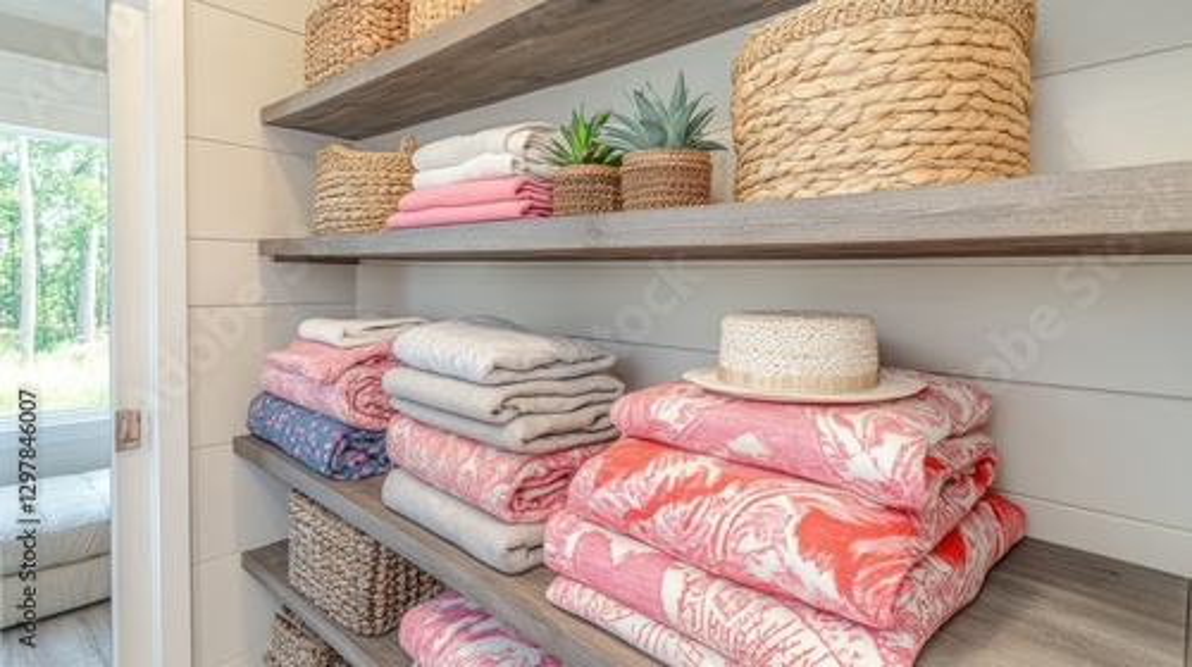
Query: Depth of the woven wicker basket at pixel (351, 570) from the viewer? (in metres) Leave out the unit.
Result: 1.299
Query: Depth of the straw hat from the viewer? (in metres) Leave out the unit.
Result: 0.793
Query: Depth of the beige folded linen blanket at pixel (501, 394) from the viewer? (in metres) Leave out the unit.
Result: 1.022
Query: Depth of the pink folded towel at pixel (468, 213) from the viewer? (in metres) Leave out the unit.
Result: 1.113
